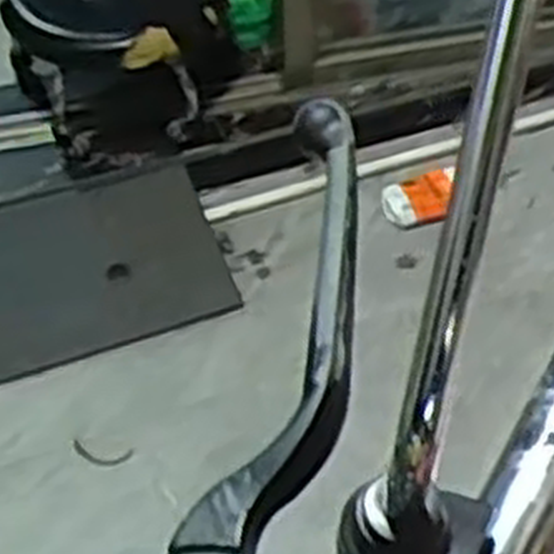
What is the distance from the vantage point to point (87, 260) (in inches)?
66.83

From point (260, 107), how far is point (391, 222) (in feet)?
0.896

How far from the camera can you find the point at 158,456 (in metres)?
1.515

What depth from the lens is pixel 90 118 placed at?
1834 millimetres

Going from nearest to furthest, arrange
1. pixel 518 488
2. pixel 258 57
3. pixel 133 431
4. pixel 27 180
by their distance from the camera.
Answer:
1. pixel 518 488
2. pixel 133 431
3. pixel 27 180
4. pixel 258 57

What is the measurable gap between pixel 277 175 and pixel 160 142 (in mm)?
178

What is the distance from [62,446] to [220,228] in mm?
412

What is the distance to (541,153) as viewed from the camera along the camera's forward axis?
1.919 meters

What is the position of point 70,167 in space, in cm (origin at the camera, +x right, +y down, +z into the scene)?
(-29.7, -15.9, 178.7)

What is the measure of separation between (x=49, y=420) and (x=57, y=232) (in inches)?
11.52

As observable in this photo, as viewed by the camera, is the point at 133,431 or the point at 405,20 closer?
the point at 133,431

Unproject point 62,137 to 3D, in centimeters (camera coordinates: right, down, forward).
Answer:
(-31.3, -20.5, 181.2)

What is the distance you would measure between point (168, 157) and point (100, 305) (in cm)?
26.5

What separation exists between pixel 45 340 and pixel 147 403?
6.72 inches

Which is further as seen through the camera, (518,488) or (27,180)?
(27,180)

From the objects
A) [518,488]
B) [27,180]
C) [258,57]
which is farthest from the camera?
[258,57]

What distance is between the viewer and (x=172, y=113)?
1.888 meters

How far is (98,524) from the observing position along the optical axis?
57.65 inches

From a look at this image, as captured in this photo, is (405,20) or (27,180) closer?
(27,180)

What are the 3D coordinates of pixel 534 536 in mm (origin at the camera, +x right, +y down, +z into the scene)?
(59, 59, 271)

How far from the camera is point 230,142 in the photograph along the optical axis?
1832mm

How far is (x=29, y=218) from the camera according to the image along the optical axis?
5.695 ft

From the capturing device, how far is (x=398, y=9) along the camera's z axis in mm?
1966
